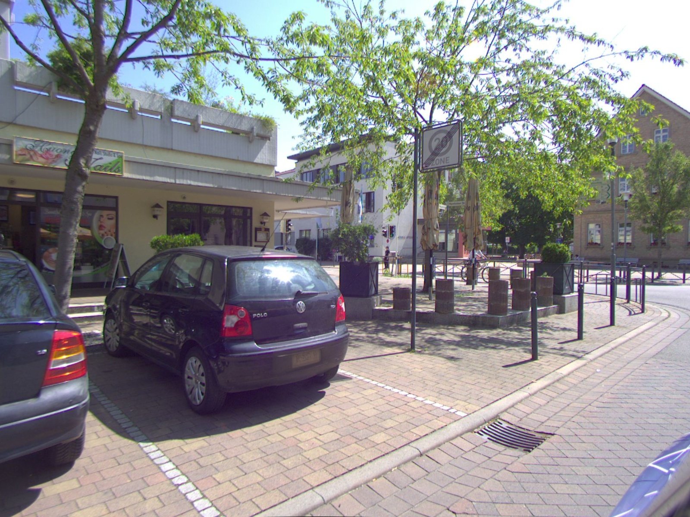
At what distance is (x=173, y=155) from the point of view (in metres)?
12.3

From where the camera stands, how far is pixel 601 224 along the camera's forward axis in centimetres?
4577

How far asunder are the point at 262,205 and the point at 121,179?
16.5ft

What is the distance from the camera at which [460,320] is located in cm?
815

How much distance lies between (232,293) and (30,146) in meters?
7.25

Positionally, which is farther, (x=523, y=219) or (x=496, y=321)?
(x=523, y=219)

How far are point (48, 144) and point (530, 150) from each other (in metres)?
11.4

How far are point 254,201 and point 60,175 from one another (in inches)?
230

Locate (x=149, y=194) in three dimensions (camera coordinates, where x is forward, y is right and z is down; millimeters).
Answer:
(11801, -5541, -1733)

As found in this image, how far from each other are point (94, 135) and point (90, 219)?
5.88 metres

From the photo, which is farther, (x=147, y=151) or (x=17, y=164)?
(x=147, y=151)

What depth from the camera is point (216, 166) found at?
13.2 m

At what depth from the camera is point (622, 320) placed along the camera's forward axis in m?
8.93

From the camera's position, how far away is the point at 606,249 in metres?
41.5

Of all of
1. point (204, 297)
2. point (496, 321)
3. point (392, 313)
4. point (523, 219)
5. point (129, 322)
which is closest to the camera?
point (204, 297)

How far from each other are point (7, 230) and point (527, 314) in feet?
50.4

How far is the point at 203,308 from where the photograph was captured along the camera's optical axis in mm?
3789

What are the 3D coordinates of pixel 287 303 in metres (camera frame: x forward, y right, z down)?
(3.91, -0.53, 0.40)

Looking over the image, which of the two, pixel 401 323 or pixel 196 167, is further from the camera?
pixel 196 167

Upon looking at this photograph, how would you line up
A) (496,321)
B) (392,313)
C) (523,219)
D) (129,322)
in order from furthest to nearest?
(523,219) → (392,313) → (496,321) → (129,322)

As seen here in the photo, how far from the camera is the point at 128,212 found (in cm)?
1142

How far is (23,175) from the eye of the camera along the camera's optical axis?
9.62 m

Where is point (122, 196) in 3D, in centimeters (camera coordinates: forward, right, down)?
(1131, -607, -164)
